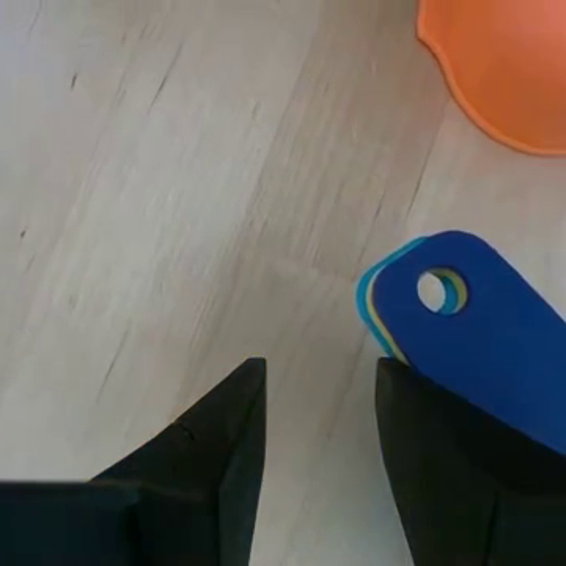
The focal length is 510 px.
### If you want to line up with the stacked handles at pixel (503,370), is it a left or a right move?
right

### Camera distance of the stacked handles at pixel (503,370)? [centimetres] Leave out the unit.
10.0

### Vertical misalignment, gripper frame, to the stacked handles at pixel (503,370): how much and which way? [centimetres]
up 0.6

